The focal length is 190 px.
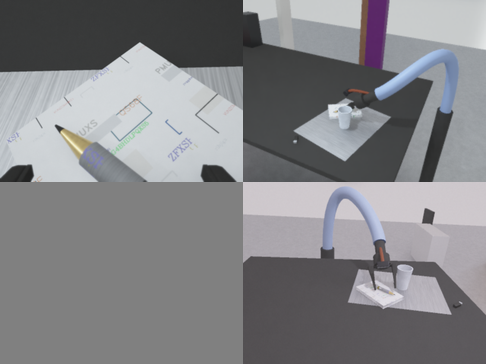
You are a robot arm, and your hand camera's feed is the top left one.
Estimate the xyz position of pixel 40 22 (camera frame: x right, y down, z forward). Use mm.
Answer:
(-96, -81, 223)

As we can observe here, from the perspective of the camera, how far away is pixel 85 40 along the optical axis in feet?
0.63

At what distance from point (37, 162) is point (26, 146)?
14 mm

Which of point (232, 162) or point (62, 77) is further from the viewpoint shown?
point (62, 77)

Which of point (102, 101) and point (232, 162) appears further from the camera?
point (102, 101)

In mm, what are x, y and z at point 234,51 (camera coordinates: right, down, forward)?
(92, -32, 153)

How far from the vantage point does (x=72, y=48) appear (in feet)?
0.61

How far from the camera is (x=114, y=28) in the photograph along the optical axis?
19.5cm

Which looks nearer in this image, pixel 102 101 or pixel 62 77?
pixel 102 101

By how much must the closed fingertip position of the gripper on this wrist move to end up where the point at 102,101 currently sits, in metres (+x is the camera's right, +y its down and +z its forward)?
(-0.011, -0.029, 0.042)

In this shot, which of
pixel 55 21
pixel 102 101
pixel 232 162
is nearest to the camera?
pixel 232 162

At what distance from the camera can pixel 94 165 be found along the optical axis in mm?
92

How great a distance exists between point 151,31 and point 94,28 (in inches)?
2.39

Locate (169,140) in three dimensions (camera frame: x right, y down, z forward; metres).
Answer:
(0.028, 0.028, 0.107)

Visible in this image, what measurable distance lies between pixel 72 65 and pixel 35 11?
11.9cm

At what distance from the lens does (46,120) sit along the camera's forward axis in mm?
128

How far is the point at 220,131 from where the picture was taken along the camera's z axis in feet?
0.34

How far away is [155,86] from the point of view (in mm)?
129

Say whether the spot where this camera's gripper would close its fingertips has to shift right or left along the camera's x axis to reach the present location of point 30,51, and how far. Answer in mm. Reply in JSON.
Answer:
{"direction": "left", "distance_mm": 93}

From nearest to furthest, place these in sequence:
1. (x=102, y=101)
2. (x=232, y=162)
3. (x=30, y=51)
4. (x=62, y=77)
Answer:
1. (x=232, y=162)
2. (x=102, y=101)
3. (x=62, y=77)
4. (x=30, y=51)

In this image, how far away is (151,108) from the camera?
12.0 centimetres

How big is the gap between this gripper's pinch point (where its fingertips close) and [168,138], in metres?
0.04

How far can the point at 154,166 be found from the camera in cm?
10.1

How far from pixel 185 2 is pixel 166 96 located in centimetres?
12.9

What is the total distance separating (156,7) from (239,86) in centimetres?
12.0

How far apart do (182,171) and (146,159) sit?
19 mm
